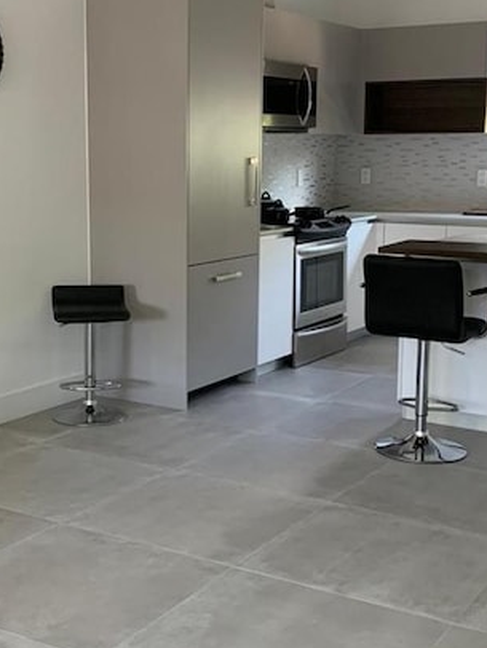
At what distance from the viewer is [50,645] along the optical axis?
293 centimetres

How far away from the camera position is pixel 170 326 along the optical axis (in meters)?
5.50

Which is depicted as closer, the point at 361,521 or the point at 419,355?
the point at 361,521

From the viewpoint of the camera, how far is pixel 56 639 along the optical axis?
297 cm

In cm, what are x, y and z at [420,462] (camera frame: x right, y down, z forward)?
(78, 61, 469)

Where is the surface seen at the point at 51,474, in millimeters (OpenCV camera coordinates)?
(-814, 641, 4427)

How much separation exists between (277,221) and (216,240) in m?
1.05

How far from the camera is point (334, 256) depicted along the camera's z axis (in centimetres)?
694

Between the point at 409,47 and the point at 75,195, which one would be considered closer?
the point at 75,195

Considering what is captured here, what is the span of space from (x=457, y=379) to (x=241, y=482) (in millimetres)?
1429

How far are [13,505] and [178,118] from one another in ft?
7.27

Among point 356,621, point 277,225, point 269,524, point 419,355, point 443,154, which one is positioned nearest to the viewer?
point 356,621

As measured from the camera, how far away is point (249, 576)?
3.42 metres

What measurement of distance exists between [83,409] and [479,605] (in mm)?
2719

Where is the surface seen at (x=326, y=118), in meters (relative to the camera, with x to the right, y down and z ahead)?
(0.57, -1.42, 7.28)

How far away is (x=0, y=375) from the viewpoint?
16.9 ft

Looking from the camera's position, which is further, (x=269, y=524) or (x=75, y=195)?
(x=75, y=195)

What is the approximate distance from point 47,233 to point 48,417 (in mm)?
941

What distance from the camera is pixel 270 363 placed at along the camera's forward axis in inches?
254

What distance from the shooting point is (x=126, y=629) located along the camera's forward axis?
3.03m

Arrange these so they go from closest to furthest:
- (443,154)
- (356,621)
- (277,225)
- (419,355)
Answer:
(356,621) → (419,355) → (277,225) → (443,154)

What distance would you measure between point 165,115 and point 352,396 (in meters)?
1.87

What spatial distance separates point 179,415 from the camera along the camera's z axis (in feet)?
17.8
